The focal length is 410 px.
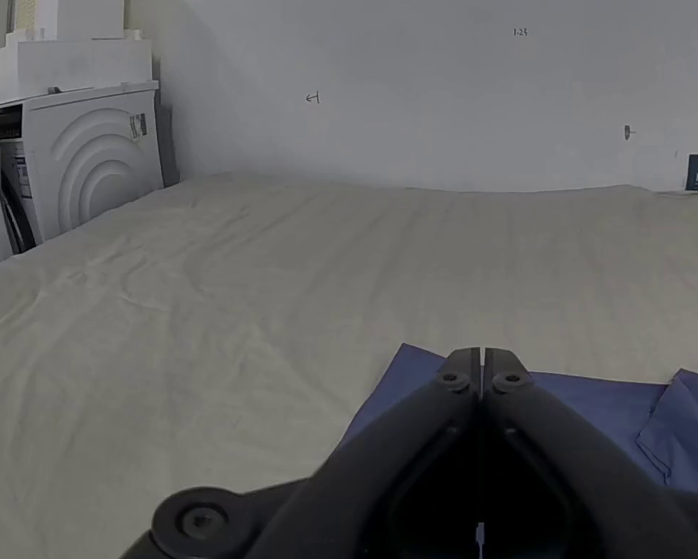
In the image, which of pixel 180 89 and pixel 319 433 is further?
pixel 180 89

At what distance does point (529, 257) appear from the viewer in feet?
2.198

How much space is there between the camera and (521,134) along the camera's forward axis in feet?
3.387

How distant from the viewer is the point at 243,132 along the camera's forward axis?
4.438ft

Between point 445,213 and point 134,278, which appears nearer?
point 134,278

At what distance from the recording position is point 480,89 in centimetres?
101.8

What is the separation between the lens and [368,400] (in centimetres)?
43.0

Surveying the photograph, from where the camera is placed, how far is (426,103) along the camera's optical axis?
109.2 centimetres

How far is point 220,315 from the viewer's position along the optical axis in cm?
59.6

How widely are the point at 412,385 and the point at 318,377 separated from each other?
0.350 feet

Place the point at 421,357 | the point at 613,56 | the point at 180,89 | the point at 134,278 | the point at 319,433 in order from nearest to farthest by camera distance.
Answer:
the point at 319,433, the point at 421,357, the point at 134,278, the point at 613,56, the point at 180,89

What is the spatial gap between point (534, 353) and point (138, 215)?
38.40 inches

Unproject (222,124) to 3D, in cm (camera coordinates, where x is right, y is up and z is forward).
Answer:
(-47.3, 51.2, 137.0)

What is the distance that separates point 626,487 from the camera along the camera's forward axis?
53 millimetres

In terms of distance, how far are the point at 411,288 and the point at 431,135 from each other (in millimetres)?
682

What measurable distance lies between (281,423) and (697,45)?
4.379ft

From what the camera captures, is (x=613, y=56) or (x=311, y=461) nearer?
(x=311, y=461)

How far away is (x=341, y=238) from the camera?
817 millimetres

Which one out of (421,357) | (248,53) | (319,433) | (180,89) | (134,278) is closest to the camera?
(319,433)

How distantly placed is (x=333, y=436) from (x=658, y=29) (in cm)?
124.2

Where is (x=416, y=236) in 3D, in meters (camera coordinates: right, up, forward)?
(0.132, 0.083, 0.796)

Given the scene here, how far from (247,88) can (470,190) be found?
818mm

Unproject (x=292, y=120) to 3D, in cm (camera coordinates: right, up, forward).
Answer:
(-20.3, 49.7, 126.6)
